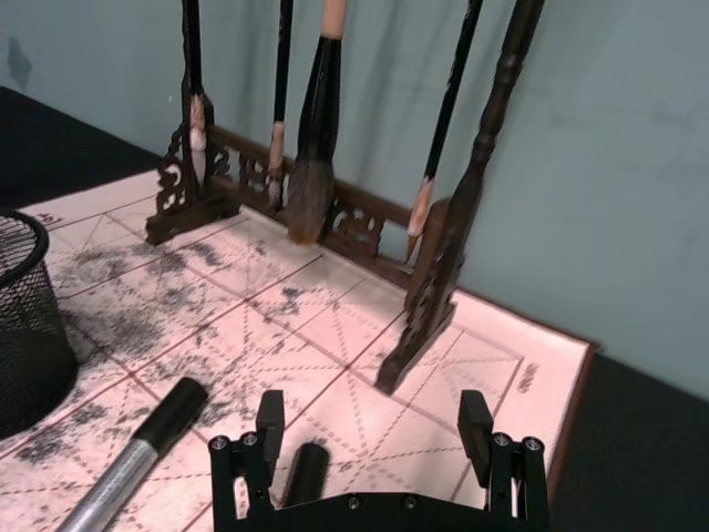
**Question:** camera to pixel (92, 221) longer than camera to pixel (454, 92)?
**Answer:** Yes.

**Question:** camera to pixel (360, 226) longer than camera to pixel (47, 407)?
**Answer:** Yes.

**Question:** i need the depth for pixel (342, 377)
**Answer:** 30 cm.

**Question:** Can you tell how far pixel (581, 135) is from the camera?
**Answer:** 32 cm.

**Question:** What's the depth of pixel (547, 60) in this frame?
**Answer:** 31 cm.

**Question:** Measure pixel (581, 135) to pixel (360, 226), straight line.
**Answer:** 18 cm.

